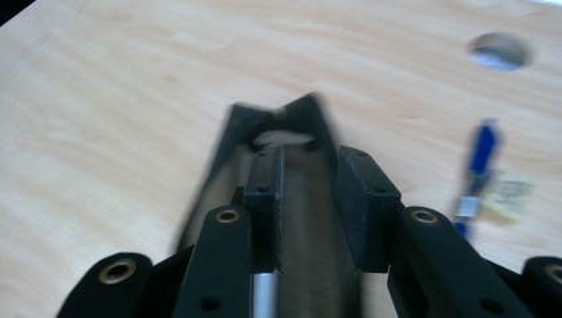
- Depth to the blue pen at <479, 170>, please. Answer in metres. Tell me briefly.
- Along the camera's viewing axis, the blue pen at <479, 170> is 0.213m out.
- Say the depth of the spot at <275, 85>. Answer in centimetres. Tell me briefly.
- The distance between the lens and the spot at <275, 85> is 27.5cm.
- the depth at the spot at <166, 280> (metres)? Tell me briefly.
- The camera sees the spot at <166, 280> at a depth of 0.063m.
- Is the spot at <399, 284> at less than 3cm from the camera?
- No
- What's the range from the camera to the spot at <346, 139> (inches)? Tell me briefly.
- Relative to the camera, the spot at <346, 139> sits at a depth of 9.4in.
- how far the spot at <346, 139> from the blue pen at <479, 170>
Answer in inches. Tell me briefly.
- The straight-line distance between the spot at <346, 139> and the blue pen at <479, 170> is 3.9in.
